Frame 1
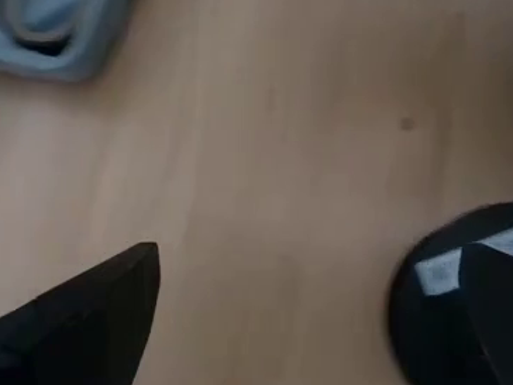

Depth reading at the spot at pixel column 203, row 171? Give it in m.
About 0.178 m
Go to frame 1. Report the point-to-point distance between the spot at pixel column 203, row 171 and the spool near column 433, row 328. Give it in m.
About 0.098 m
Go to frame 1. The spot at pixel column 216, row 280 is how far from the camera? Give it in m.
About 0.168 m
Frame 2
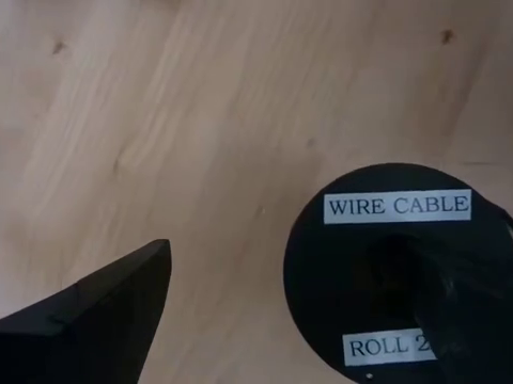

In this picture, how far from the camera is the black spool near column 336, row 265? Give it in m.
About 0.106 m
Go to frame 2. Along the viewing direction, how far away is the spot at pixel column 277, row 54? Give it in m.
About 0.149 m
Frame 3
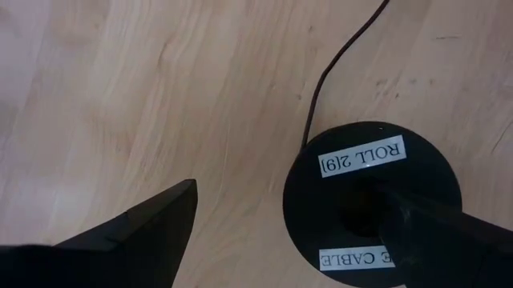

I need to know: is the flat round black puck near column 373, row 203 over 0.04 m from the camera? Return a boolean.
True
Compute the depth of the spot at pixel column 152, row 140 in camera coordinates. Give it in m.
About 0.156 m
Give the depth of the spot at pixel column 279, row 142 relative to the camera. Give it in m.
About 0.141 m
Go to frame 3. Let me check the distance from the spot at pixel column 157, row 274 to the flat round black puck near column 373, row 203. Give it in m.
About 0.080 m
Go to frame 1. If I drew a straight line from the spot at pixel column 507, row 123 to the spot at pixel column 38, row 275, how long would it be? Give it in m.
About 0.186 m
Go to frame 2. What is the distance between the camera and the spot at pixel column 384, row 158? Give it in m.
About 0.138 m
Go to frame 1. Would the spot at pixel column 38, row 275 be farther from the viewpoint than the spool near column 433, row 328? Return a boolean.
True
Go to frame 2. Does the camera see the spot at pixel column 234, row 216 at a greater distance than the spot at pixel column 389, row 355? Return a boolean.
True
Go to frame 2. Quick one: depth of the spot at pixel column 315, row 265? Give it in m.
About 0.107 m
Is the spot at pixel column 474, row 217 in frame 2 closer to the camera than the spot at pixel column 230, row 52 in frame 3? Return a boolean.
True
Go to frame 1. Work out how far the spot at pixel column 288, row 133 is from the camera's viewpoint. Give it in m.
About 0.176 m
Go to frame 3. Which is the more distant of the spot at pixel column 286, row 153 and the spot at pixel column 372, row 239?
The spot at pixel column 286, row 153
